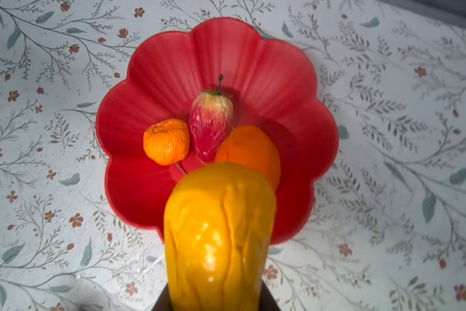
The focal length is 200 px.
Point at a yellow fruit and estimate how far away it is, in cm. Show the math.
Location: (220, 206)
Endpoints: (166, 260), (265, 260)
Size in the image = 265 - 166 = 99 px
Actual size ≈ 3.3 cm
Depth = focal length * actual size / size in the image = 200 * 3.3 / 99 = 6.7 cm
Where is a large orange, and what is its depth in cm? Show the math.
Location: (248, 149)
Endpoints: (225, 139), (280, 166)
Size in the image = sqrt((280 - 225)^2 + (166 - 139)^2) = 61 px
Actual size ≈ 5.8 cm
Depth = focal length * actual size / size in the image = 200 * 5.8 / 61 = 19.0 cm
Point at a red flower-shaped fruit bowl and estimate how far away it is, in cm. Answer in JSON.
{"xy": [178, 63], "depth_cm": 24.8}
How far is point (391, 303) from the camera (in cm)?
22.2
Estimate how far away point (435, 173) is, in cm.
24.6
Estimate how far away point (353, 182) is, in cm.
24.8
